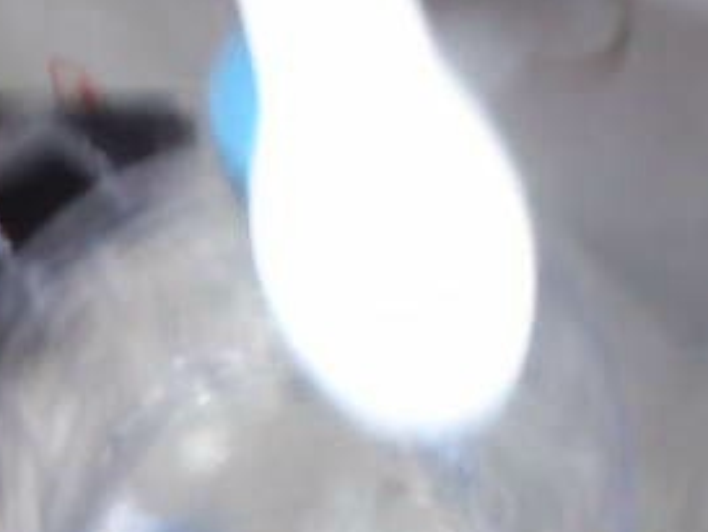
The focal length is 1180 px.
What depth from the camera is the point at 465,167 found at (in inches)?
3.46

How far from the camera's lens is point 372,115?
3.51 inches

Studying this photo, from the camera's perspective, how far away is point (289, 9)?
9.3 cm

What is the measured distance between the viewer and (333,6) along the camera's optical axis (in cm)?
9.3

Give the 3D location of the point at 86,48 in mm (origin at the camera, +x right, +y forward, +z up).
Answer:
(-57, 252, 47)

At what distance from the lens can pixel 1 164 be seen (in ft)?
0.524

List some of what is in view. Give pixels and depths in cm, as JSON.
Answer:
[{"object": "vertical switch", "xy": [382, 214], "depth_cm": 8.7}]

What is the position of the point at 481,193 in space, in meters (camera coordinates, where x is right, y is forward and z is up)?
(0.009, 0.087, 0.005)

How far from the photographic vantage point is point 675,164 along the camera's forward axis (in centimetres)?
16.7

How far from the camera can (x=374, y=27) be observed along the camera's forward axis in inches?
3.62

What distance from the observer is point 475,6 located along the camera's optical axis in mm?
164
